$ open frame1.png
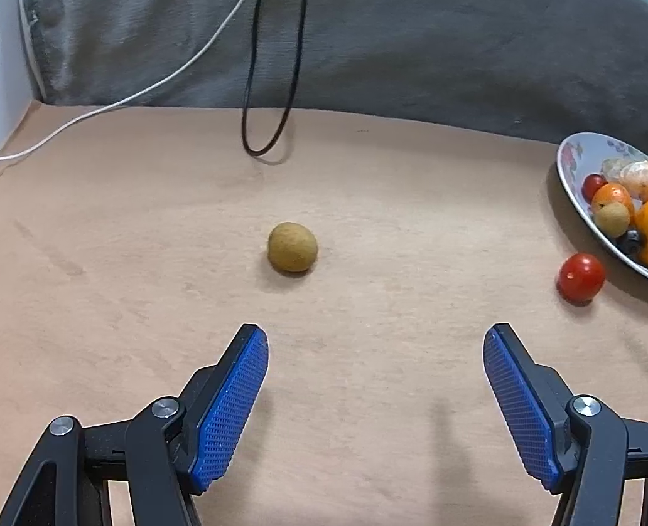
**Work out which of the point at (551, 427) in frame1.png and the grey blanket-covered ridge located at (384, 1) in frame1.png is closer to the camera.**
point at (551, 427) in frame1.png

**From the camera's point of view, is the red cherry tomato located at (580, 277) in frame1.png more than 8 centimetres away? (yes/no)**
yes

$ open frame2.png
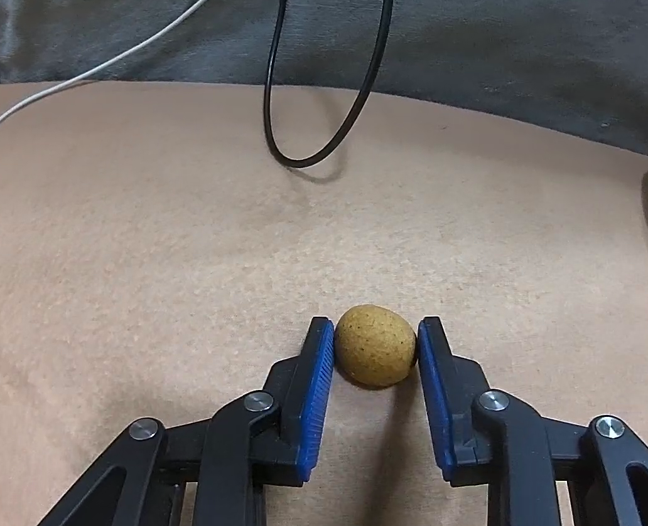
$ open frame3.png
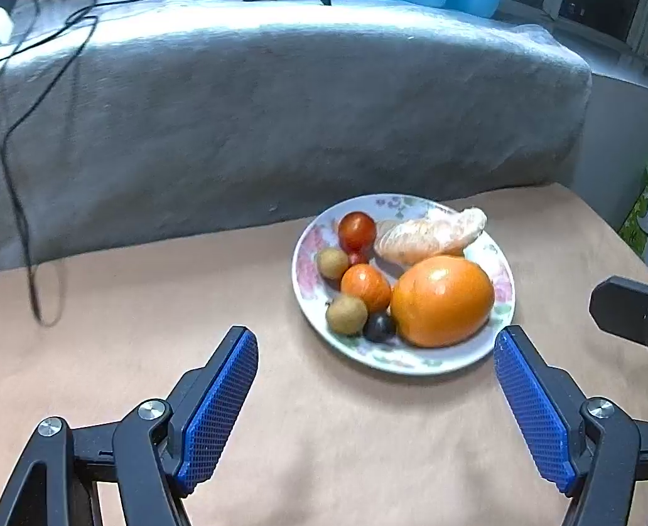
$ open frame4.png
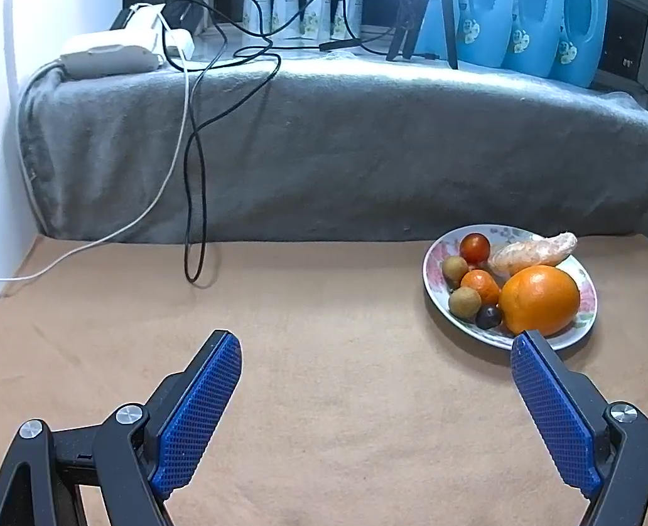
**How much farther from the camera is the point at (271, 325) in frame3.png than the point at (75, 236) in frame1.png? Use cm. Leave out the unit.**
8.4

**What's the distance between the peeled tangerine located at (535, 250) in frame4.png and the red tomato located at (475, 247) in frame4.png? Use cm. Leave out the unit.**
6.3

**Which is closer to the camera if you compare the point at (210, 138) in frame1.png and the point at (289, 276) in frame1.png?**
point at (289, 276) in frame1.png

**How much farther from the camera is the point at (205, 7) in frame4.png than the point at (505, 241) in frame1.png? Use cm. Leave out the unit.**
13.7

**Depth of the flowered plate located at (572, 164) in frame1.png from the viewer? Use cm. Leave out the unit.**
26.6

